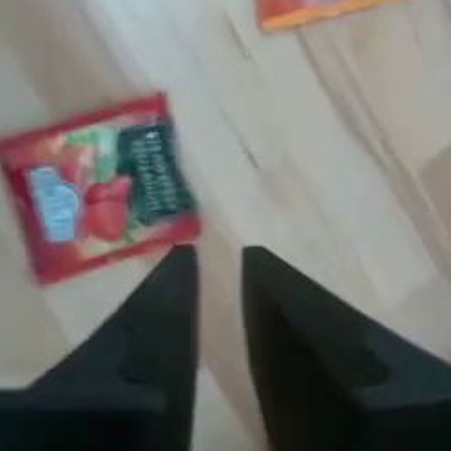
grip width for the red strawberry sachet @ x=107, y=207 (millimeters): 69
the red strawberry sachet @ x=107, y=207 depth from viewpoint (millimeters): 252
